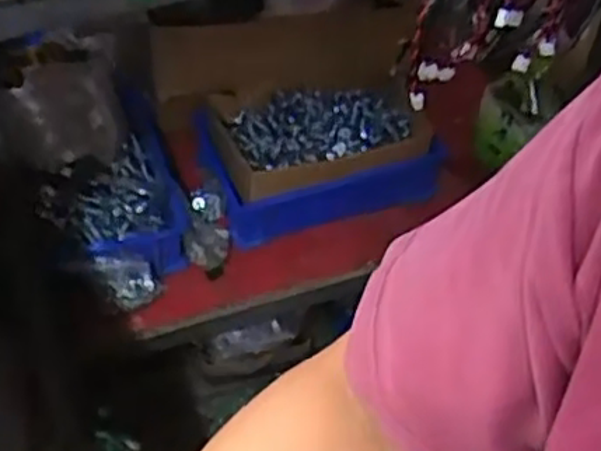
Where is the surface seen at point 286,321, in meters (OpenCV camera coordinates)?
(-0.018, 0.124, 1.144)

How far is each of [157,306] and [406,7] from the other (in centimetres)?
51.8

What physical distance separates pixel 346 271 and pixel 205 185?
215 millimetres

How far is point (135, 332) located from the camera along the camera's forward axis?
104.0 centimetres

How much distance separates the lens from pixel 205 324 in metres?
1.077

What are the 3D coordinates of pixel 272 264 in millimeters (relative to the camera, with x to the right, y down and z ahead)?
(-36, 49, 1121)

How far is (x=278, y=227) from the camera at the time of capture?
1.120 metres

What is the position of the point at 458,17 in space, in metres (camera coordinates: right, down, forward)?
(0.143, -0.188, 0.819)

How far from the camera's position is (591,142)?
25.9 centimetres

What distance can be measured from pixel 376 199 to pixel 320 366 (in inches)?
30.58

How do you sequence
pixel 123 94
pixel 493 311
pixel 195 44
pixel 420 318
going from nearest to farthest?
1. pixel 493 311
2. pixel 420 318
3. pixel 195 44
4. pixel 123 94

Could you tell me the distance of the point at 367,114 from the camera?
115.8cm

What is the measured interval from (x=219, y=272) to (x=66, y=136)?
0.252 metres

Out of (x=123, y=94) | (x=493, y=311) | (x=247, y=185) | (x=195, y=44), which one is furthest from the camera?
(x=123, y=94)

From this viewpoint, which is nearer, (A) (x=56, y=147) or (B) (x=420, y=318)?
(B) (x=420, y=318)

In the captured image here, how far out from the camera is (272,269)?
111.6 centimetres

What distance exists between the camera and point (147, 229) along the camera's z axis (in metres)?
1.093

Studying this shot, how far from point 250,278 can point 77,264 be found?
0.727 ft

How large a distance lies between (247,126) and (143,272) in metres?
0.246

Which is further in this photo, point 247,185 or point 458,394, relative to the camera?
point 247,185

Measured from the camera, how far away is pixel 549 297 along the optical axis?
27.1cm

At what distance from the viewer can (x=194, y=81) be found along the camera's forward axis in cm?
118.6

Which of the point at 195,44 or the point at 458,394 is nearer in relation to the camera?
the point at 458,394
